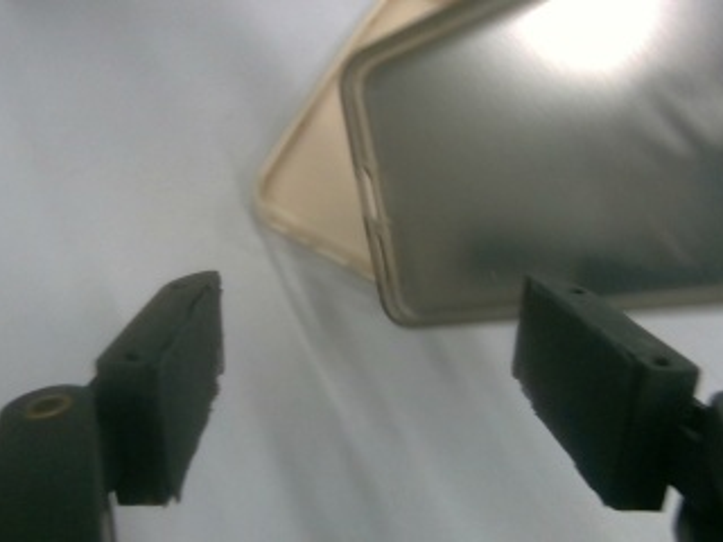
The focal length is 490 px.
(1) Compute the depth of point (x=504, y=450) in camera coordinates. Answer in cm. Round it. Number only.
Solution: 18
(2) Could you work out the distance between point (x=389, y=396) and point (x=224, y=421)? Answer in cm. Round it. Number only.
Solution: 6
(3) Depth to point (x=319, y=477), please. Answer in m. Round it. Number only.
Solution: 0.16
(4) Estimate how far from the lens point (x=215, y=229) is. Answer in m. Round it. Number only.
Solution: 0.19
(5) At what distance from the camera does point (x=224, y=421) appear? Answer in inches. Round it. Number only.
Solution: 6
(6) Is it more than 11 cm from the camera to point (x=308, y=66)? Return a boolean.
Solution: true
